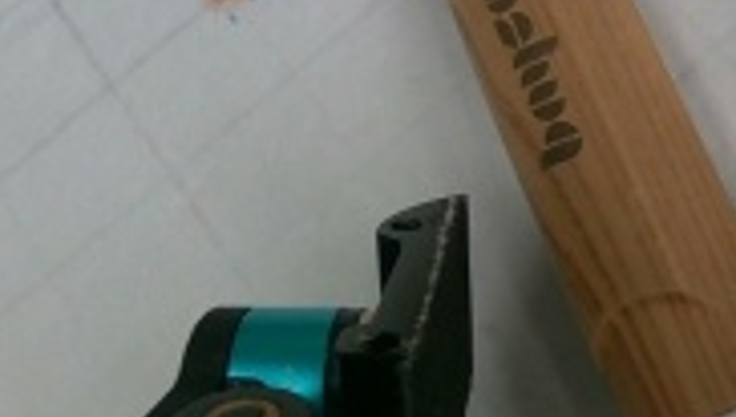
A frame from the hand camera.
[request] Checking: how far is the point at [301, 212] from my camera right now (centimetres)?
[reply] Maybe 12.9 centimetres.
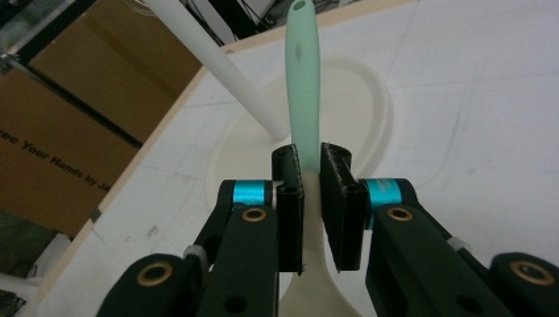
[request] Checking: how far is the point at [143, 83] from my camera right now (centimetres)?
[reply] Maybe 181.8 centimetres.
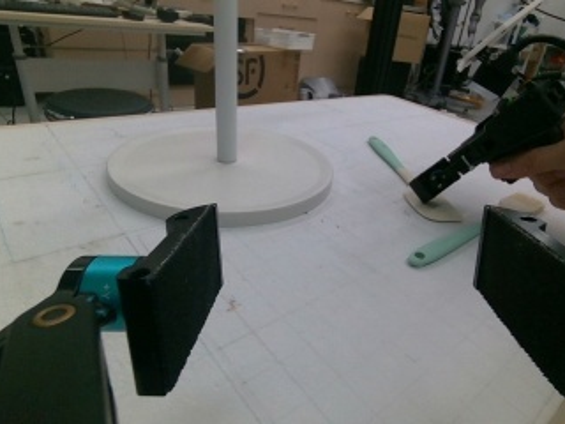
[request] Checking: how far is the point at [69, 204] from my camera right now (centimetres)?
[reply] Maybe 30.7 centimetres.
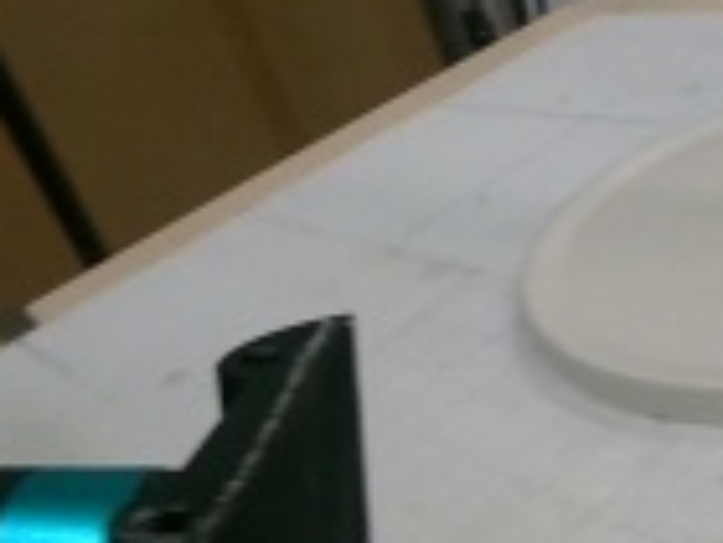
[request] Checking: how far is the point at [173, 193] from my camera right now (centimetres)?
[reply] Maybe 211.0 centimetres.
